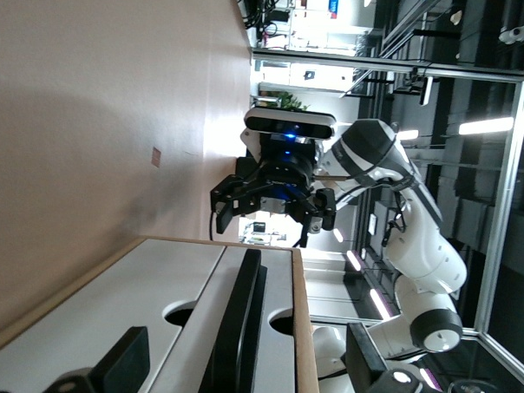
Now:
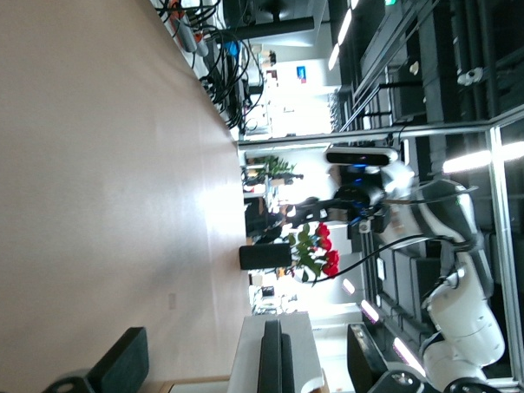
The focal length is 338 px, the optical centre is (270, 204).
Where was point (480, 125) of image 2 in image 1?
[512, 75]
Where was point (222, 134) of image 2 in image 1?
[237, 35]
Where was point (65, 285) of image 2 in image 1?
[24, 52]
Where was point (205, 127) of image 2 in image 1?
[218, 6]
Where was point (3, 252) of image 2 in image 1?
out of view
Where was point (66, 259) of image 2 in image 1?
[27, 22]
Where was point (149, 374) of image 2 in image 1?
[121, 215]
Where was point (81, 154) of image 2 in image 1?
out of view
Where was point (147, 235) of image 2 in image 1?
[136, 72]
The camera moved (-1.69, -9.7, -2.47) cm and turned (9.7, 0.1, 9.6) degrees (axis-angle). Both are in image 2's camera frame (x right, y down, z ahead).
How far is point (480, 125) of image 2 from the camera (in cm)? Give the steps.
Same point in image 1: (512, 75)
Lens distortion: small
Corrected for the turn = (512, 75) rotated by (-9.7, -0.1, -9.6) degrees = (479, 101)
Parallax in y = 101 - 125 = -24 px
Pixels from centre = 101 - 204 = -103 px
Depth = (focal length · move down - pixels from centre · move ahead) / parallax = (338 · (-9.7) - (-103) · (-2.47)) / (-24) = (-3278.6 - 254.41) / (-24) = -3533.01 / (-24) = 147.2 cm
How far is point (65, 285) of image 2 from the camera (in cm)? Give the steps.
Same point in image 1: (24, 52)
Lens distortion: small
Corrected for the turn = (24, 52) rotated by (-9.7, -0.1, -9.6) degrees = (19, 156)
Parallax in y = 156 - 285 = -129 px
Pixels from centre = 156 - 204 = -48 px
Depth = (focal length · move down - pixels from centre · move ahead) / parallax = (338 · (-9.7) - (-48) · (-2.47)) / (-129) = (-3278.6 - 118.56) / (-129) = -3397.16 / (-129) = 26.3 cm
